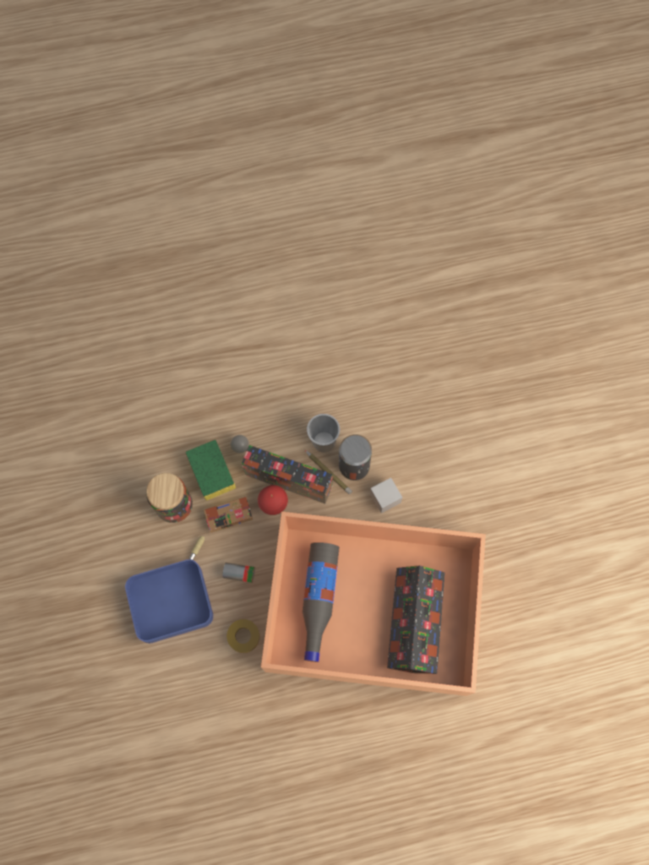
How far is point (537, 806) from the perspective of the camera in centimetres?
181.1

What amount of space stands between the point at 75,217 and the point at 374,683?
4.121ft

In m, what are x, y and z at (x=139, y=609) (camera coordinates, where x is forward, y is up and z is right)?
(1.931, -0.359, -0.376)

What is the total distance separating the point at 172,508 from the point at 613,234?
1.18 meters

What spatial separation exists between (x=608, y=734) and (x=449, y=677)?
12.70 inches

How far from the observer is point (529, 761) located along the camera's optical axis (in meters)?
1.84

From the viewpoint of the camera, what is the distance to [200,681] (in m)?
1.89

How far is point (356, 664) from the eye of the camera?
1894 millimetres

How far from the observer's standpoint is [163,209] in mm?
2226

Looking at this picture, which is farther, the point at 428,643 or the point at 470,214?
the point at 470,214

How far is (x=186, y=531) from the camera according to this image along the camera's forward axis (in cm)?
198.4

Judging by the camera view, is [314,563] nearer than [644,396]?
Yes

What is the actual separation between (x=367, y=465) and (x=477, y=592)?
33.7 centimetres

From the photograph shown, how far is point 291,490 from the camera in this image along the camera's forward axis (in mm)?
1993

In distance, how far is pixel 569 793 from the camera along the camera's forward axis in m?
1.82

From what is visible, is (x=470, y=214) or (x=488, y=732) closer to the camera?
(x=488, y=732)

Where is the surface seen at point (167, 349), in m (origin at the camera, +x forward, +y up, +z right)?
(2.114, 0.185, -0.348)
